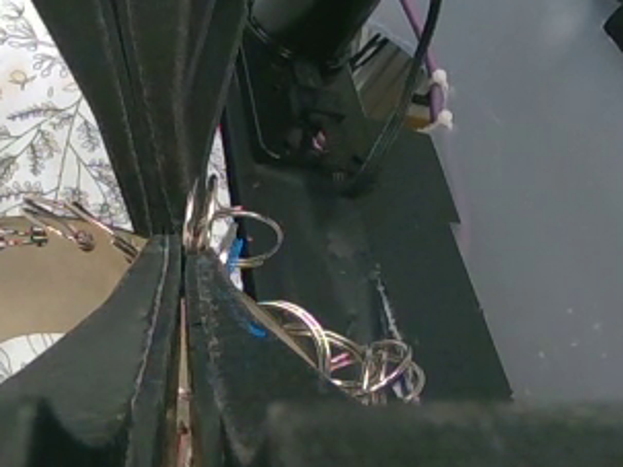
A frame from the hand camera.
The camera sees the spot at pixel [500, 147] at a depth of 49.9 centimetres.
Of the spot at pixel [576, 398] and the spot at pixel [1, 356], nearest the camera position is the spot at pixel [1, 356].
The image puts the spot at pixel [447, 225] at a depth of 42.5 centimetres.
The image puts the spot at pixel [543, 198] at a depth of 48.6 centimetres.
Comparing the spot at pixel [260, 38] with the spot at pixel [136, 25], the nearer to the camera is the spot at pixel [136, 25].
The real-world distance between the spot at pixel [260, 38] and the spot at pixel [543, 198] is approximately 18.9 centimetres.
